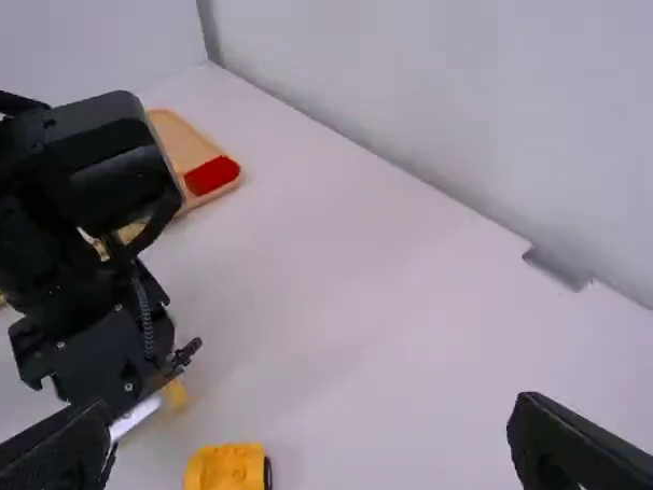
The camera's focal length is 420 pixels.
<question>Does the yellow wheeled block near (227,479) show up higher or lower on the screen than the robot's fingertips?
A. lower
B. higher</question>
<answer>A.</answer>
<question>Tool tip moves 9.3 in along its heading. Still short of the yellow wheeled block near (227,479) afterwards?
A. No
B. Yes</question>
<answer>A.</answer>
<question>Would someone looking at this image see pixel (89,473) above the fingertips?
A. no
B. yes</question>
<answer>A.</answer>
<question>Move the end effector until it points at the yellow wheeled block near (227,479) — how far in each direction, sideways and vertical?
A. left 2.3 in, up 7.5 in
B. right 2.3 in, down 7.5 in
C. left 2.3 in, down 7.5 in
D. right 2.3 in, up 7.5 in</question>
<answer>C.</answer>
